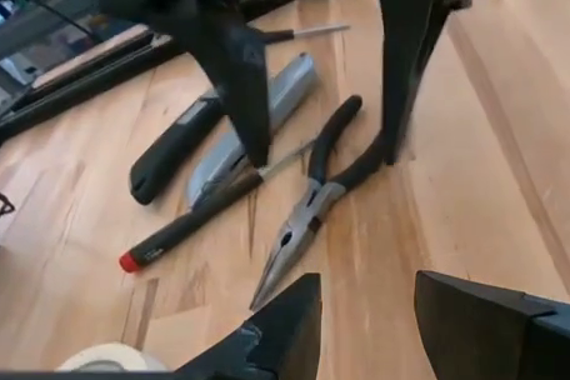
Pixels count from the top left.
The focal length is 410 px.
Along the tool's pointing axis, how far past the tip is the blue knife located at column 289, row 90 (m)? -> About 0.224 m.
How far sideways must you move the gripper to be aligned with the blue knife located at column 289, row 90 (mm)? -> Left by 47 mm.
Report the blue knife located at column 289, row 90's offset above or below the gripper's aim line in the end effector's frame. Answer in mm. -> Up by 46 mm.
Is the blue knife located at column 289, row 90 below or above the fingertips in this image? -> Above.
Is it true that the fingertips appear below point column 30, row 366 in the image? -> No.
